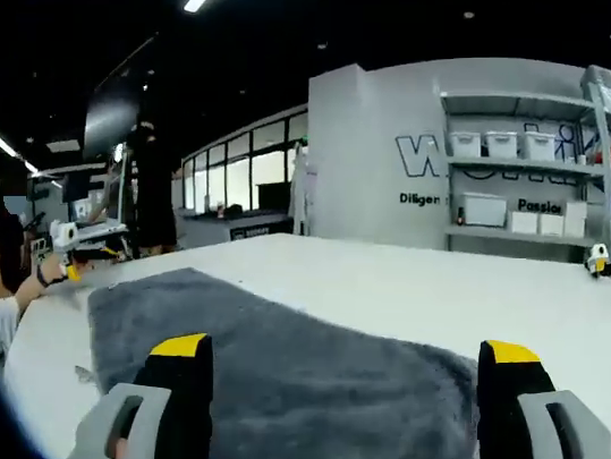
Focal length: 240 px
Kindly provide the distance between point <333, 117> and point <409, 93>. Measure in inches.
37.5

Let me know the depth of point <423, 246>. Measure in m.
2.312

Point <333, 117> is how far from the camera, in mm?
2665

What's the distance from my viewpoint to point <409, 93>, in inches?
86.7

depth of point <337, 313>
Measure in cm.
36.5

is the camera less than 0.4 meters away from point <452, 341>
Yes

